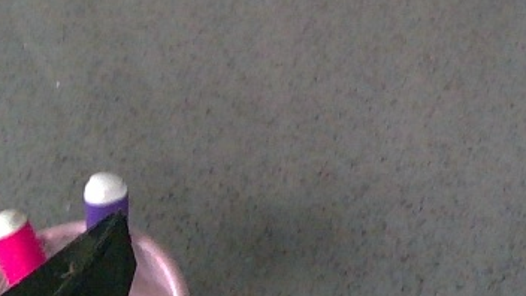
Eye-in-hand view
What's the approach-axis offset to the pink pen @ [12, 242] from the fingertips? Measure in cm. 7.4 centimetres
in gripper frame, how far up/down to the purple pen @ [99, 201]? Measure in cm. 7.6 centimetres down
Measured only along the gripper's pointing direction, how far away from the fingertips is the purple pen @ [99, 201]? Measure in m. 0.098 metres
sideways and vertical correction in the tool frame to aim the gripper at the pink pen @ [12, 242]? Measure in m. 0.112 metres left / 0.075 metres down
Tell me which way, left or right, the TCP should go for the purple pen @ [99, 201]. left
